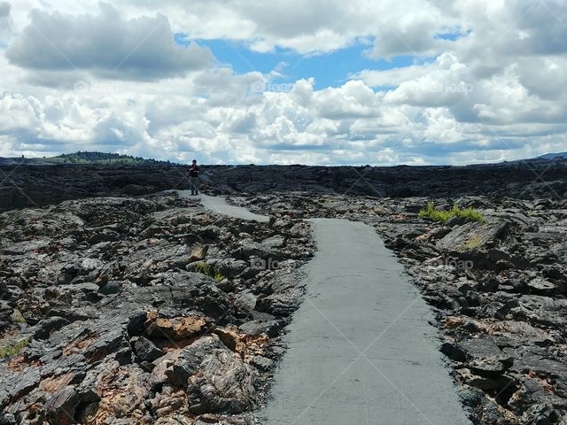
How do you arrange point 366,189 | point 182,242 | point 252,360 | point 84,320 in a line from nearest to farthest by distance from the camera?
point 252,360
point 84,320
point 182,242
point 366,189

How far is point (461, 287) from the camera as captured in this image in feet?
48.3

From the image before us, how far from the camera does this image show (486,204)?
1414 inches

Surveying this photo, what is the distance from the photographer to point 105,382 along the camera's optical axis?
8.53 meters

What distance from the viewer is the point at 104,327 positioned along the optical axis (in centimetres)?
1043

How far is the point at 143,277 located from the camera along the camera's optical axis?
630 inches

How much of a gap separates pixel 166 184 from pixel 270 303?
43.6m

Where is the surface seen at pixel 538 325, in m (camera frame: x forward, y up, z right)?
(12.74, -2.35, 5.29)

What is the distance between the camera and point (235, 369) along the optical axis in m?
8.77

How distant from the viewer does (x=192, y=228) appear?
928 inches

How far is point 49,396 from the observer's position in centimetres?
859

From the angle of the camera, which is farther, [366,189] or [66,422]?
[366,189]

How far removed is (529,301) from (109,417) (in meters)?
10.3

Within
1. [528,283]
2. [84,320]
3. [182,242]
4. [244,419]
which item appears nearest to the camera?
[244,419]

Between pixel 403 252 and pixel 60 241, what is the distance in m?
14.3

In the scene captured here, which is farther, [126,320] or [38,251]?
[38,251]

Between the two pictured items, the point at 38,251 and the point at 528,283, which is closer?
the point at 528,283

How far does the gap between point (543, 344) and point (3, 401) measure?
9.44 meters

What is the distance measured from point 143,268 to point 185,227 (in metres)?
6.60

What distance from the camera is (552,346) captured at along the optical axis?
1132 centimetres

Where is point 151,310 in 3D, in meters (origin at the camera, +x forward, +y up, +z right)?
(11.17, -1.84, -2.49)

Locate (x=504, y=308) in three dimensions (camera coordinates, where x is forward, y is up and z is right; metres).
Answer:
(13.51, -2.13, 4.88)

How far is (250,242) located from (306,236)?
2629 millimetres
